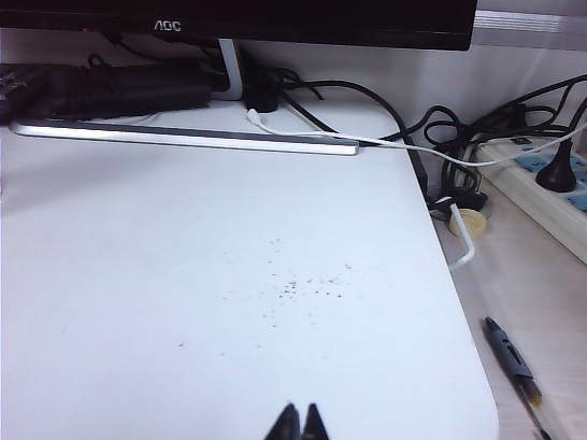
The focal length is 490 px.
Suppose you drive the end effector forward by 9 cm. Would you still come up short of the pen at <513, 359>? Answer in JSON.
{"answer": true}

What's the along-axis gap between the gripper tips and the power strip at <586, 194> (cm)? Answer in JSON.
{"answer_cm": 34.2}

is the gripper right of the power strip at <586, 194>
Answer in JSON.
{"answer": false}

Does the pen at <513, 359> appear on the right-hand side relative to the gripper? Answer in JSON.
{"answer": true}

